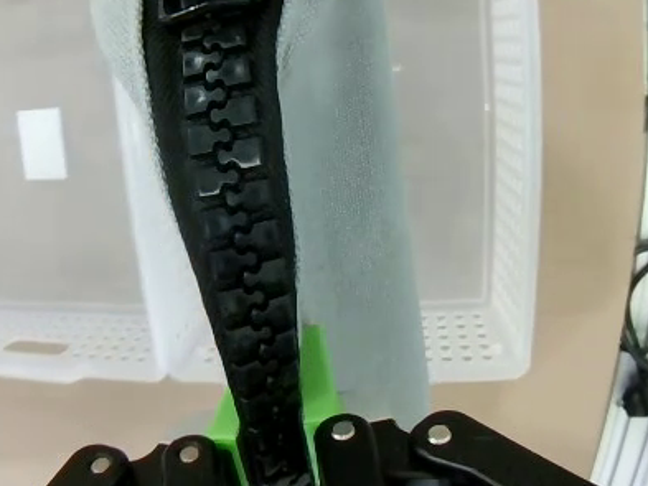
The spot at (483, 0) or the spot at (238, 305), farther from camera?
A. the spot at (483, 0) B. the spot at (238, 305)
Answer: A.
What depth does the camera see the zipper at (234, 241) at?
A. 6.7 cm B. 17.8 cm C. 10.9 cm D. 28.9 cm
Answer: C.
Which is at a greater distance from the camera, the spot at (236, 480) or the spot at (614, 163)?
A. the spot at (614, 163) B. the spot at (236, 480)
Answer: A.
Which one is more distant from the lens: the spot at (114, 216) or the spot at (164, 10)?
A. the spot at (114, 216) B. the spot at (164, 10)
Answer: A.
